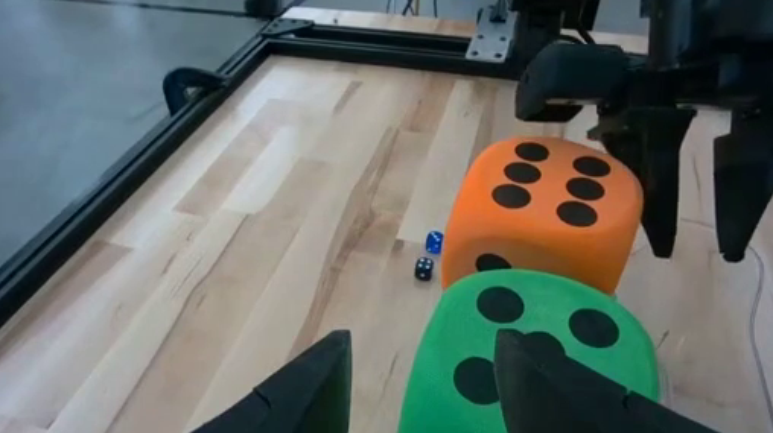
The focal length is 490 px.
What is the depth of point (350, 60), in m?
0.68
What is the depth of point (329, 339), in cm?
10.0
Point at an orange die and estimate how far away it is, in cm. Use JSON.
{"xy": [545, 218], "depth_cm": 20.8}
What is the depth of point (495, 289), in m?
0.17
